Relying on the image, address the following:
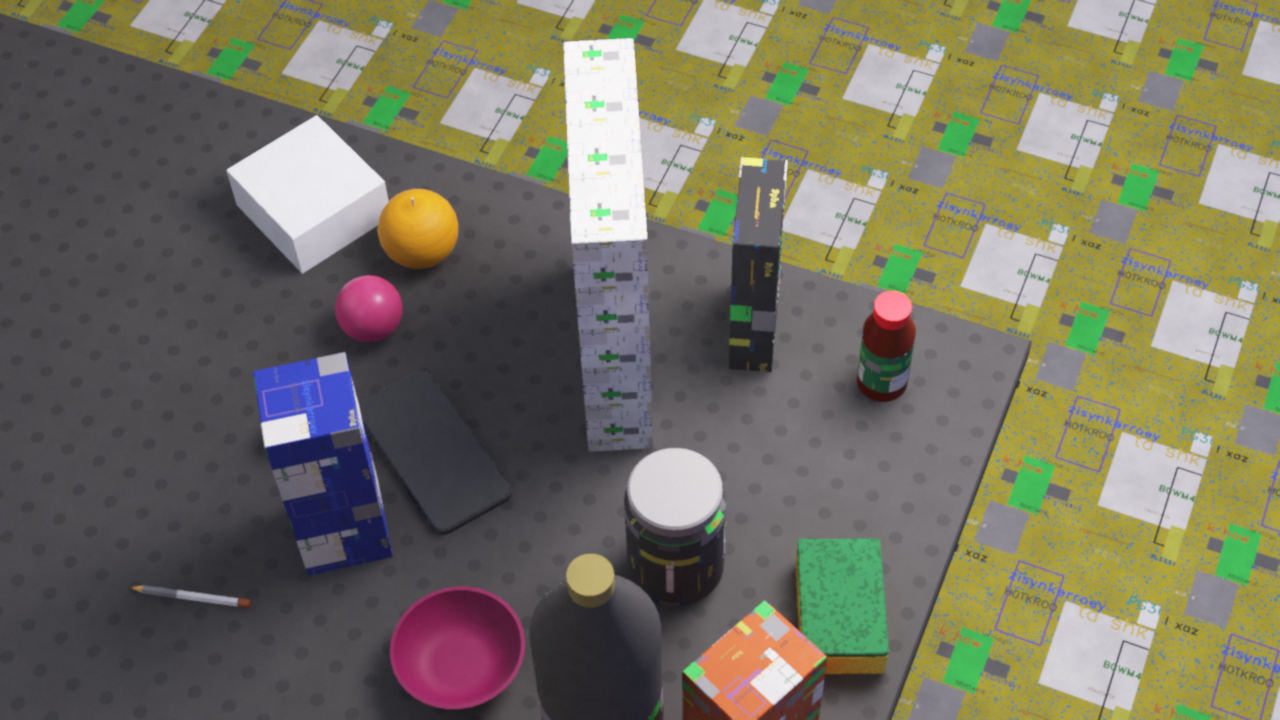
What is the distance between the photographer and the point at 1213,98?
2.809 meters

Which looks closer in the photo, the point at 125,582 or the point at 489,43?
the point at 125,582

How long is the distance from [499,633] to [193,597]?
253mm

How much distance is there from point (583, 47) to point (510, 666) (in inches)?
19.22

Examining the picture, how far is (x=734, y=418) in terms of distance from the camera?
1653 millimetres

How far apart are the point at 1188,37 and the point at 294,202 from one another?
1.645m

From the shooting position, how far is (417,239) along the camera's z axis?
1703 mm

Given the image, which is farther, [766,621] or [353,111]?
[353,111]

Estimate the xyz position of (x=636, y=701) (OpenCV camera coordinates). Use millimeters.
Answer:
(-2, 229, 1292)

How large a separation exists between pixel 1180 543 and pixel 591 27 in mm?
1169

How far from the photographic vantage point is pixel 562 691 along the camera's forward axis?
1.271 metres

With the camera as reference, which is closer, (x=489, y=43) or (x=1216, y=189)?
(x=1216, y=189)

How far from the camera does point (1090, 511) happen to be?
7.939 ft

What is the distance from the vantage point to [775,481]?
1.617 metres

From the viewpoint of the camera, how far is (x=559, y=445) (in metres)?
1.642

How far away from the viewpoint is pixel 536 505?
5.277 feet

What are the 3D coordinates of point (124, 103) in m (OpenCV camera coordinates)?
(-0.502, -0.250, 1.876)

